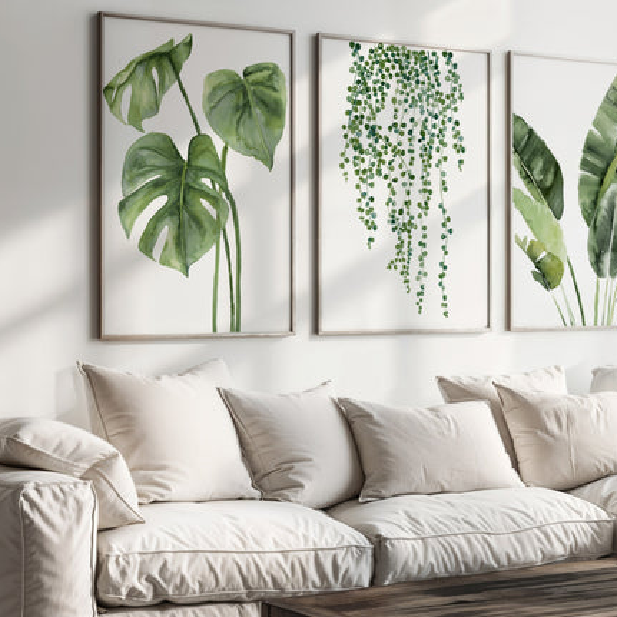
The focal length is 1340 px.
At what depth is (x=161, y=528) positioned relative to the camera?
11.8 feet

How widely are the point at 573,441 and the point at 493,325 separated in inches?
29.7

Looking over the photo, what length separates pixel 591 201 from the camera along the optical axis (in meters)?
5.45

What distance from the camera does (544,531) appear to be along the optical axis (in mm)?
4059

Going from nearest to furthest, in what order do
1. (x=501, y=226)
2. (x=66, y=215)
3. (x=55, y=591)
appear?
(x=55, y=591) → (x=66, y=215) → (x=501, y=226)

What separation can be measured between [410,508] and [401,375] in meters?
1.04

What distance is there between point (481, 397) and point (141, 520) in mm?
1623

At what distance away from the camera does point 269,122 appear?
4738 mm

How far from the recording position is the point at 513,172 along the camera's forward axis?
207 inches

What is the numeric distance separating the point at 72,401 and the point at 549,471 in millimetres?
1623

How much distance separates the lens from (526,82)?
209 inches

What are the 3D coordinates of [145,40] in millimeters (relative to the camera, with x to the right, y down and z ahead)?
(-543, -892, 4516)

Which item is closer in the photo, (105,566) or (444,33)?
(105,566)

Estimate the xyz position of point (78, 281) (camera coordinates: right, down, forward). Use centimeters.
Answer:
(-75, -9, 443)

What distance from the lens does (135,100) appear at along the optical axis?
450 centimetres

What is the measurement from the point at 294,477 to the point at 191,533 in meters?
0.64

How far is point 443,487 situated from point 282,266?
3.25 feet

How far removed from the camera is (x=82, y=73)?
4.43 metres

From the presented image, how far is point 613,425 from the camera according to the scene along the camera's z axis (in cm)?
469

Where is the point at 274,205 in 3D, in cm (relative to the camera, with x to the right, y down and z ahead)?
(-12, -36, 475)

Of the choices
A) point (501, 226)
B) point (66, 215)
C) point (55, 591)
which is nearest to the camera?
point (55, 591)

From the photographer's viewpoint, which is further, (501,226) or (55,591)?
(501,226)

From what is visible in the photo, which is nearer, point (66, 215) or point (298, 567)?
point (298, 567)
